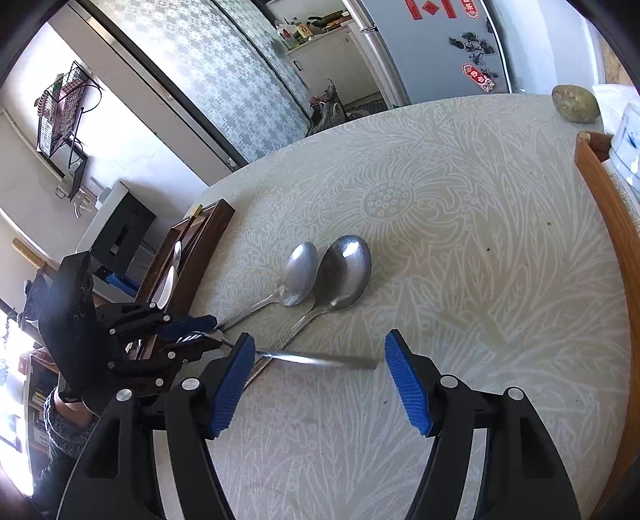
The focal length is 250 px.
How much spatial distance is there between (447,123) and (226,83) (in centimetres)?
116.3

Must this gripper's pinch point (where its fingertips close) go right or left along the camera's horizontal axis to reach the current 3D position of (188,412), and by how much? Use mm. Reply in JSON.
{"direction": "left", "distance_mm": 42}

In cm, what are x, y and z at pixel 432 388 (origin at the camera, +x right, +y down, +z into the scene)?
(4.0, 4.1, 7.2)

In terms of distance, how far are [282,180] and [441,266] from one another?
24.4cm

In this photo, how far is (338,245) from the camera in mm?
160

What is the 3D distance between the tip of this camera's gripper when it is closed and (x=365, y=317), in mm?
35

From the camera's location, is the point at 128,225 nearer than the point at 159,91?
No

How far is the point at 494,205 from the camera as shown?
137mm

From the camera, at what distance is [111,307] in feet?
0.590

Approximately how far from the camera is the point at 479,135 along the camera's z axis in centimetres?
17.5

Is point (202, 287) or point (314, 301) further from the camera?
point (202, 287)

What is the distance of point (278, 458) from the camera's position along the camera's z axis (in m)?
0.122

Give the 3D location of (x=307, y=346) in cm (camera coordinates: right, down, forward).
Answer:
(-0.8, 5.2, 15.9)

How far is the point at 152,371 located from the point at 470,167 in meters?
0.309

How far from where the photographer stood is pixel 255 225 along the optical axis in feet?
0.924

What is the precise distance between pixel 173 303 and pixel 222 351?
4.06 inches

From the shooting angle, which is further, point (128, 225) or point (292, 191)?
point (128, 225)

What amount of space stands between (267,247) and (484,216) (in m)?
0.197

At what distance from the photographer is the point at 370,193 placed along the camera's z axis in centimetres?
20.8

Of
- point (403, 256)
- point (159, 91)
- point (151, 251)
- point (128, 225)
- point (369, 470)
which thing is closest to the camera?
point (369, 470)

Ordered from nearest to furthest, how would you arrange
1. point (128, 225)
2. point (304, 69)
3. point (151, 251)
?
point (128, 225) < point (151, 251) < point (304, 69)

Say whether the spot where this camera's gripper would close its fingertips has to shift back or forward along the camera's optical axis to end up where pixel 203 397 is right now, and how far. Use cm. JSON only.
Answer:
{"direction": "back", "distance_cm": 5.8}

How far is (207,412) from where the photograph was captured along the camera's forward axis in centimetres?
6.6

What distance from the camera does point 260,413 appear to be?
147 mm

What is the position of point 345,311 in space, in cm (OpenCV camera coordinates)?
(1.7, 2.7, 15.9)

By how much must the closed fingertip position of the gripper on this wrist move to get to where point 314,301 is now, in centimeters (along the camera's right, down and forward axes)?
(-0.4, -1.4, 4.6)

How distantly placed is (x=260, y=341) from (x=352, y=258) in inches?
3.81
